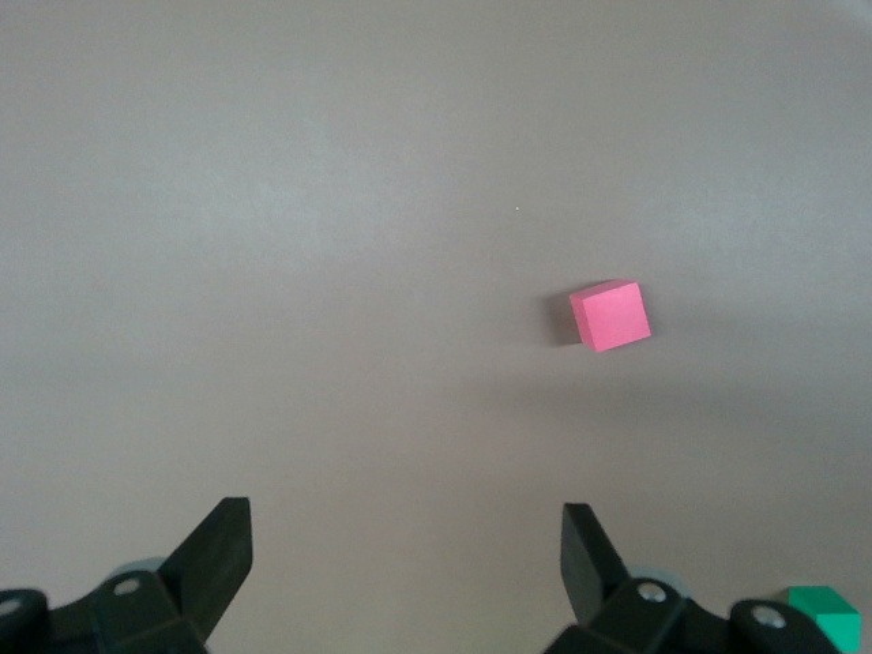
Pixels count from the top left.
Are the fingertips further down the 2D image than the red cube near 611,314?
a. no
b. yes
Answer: b
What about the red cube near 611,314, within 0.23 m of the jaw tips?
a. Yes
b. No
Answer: b
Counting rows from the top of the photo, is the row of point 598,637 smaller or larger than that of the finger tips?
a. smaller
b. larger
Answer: b
